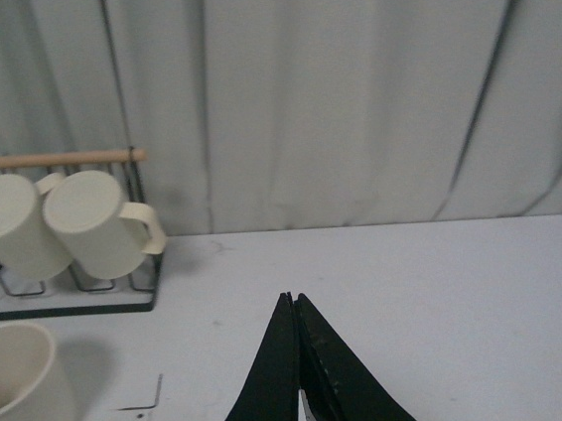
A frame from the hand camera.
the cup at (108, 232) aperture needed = 7.7 cm.
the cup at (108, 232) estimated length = 11.6 cm.
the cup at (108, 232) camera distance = 36.9 cm.
